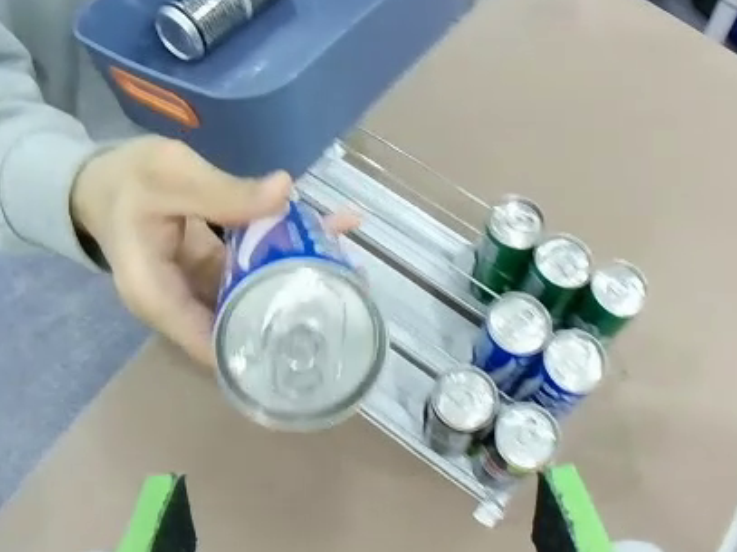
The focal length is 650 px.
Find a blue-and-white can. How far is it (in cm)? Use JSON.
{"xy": [513, 337], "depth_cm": 49.9}
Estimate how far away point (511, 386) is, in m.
0.573
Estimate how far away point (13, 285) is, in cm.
163.5
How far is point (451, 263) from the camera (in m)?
0.677
